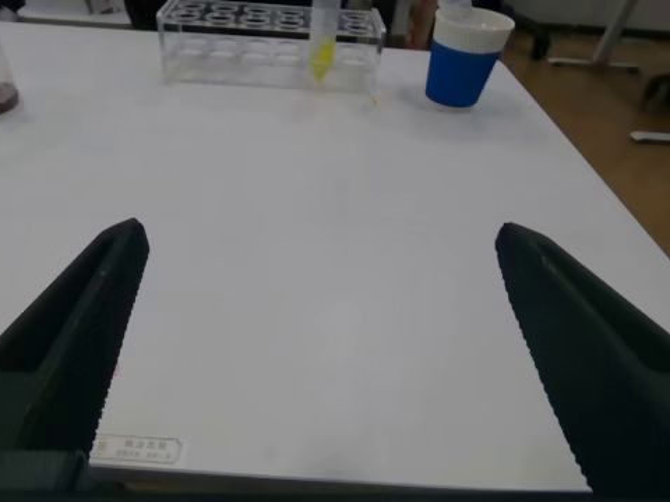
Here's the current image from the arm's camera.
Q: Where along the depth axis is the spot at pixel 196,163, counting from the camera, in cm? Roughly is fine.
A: 39
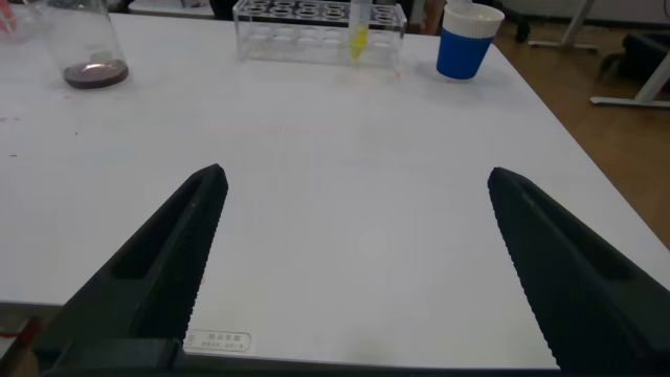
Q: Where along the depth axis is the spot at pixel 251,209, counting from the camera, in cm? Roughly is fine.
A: 29
